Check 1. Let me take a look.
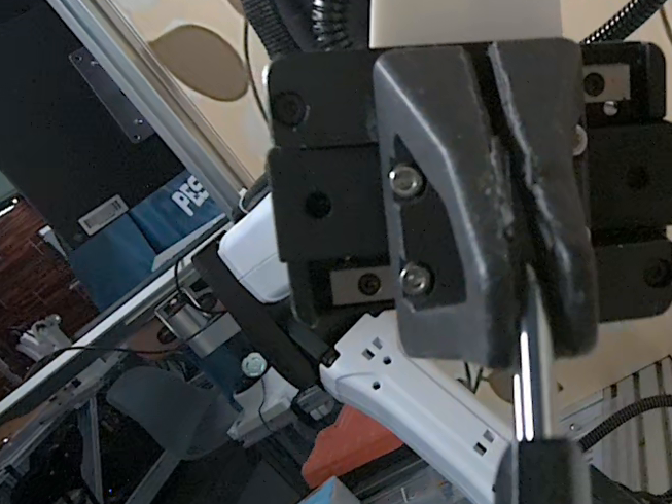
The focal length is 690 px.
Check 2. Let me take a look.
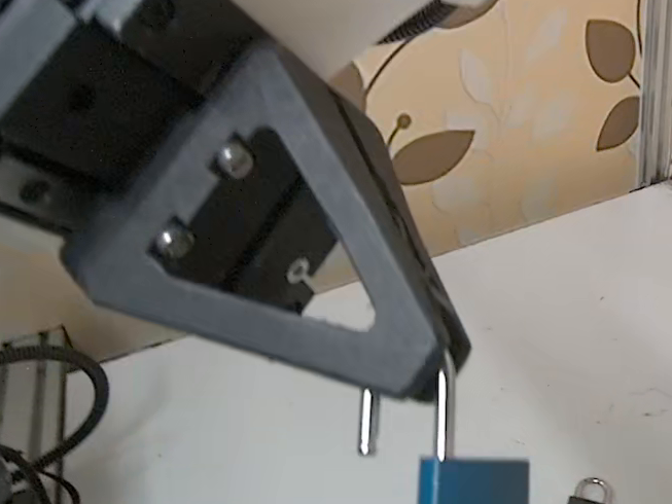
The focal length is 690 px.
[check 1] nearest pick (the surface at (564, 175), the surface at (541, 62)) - the surface at (564, 175)
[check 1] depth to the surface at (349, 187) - 6.9 inches
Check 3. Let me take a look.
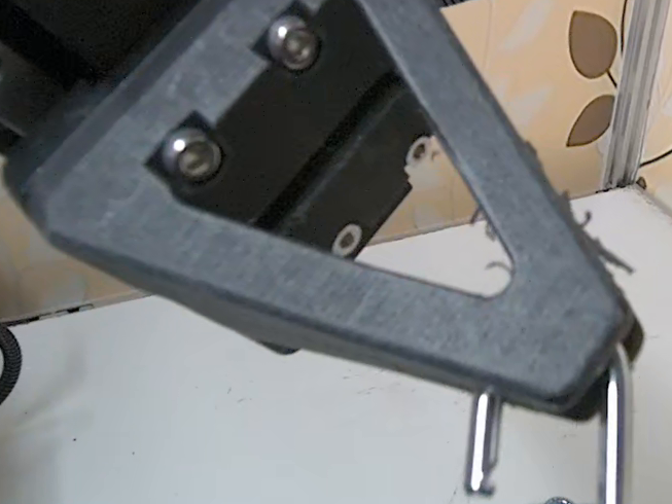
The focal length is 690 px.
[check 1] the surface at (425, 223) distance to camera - 6.1 inches
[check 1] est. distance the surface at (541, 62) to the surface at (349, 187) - 2.2 inches
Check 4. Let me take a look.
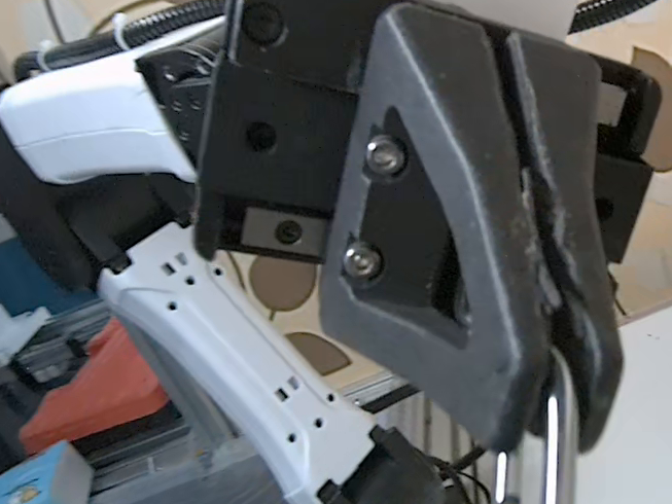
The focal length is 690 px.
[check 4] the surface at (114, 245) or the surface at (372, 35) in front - the surface at (372, 35)
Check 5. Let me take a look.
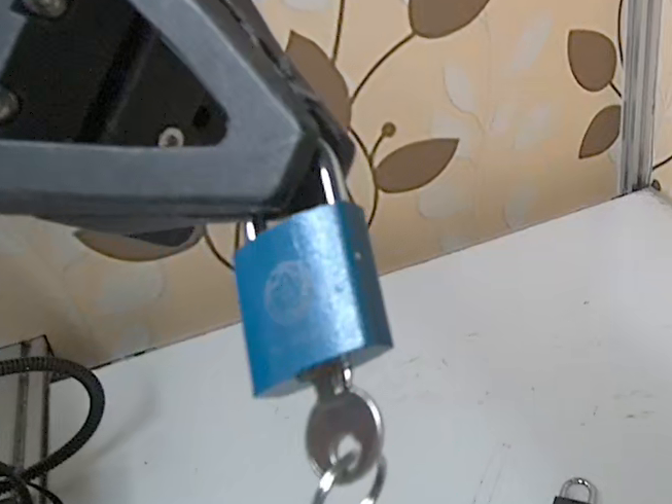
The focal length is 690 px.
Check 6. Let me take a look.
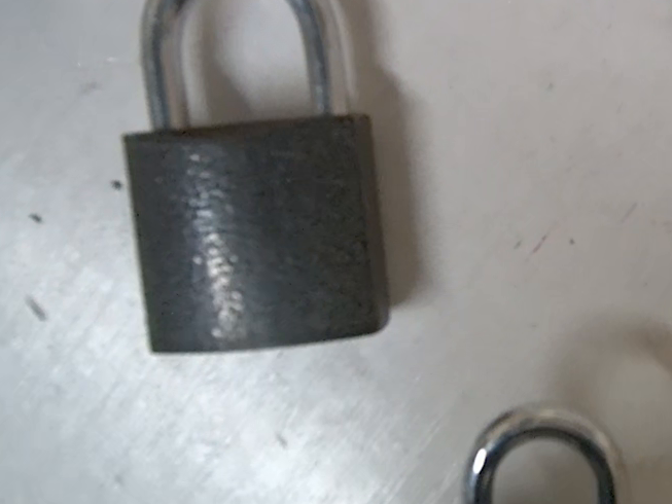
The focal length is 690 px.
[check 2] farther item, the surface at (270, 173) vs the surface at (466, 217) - the surface at (466, 217)
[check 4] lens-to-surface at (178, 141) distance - 12.5 inches
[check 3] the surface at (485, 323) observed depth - 3.4 inches
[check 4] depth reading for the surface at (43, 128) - 16.6 inches
